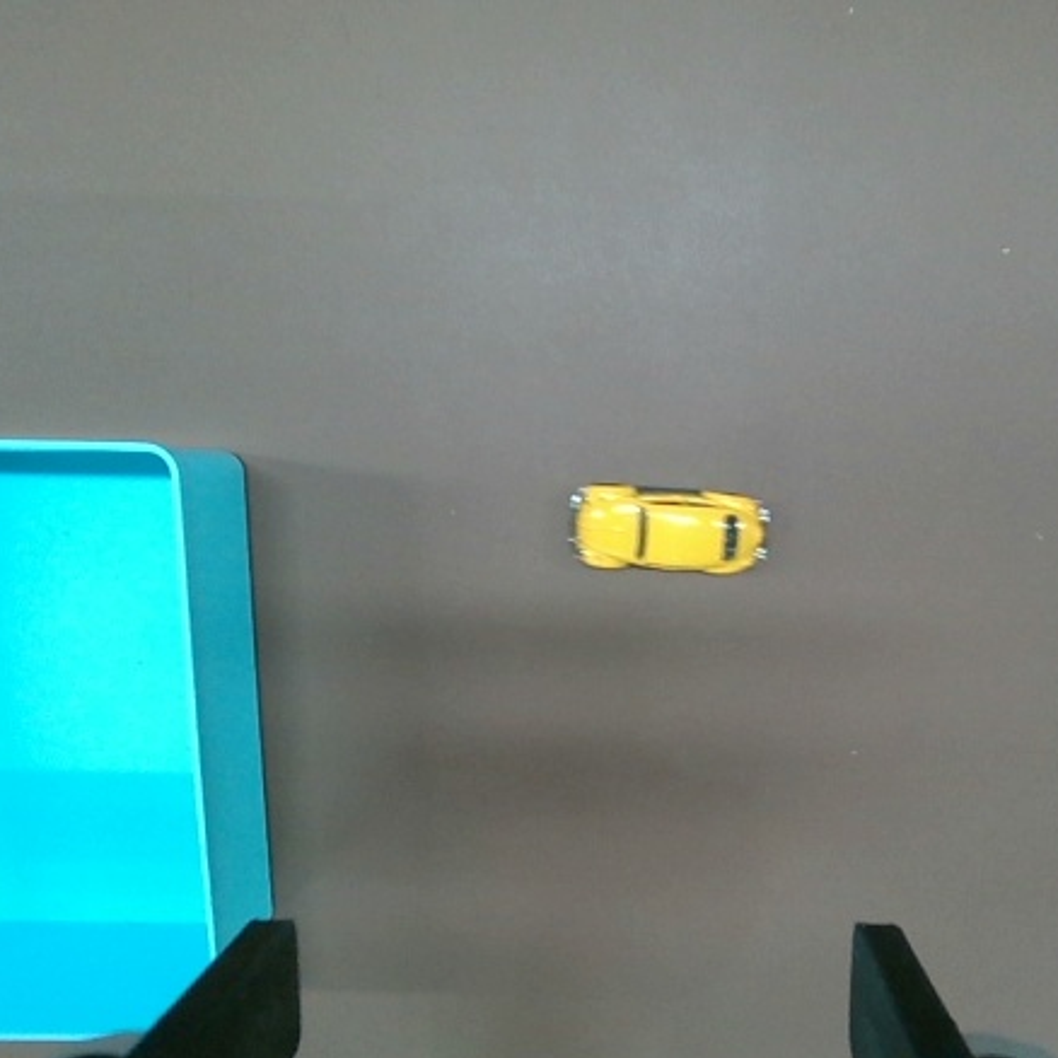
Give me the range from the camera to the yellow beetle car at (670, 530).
Approx. 521 mm
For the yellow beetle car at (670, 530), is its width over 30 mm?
Yes
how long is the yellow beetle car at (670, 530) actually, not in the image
Approx. 112 mm
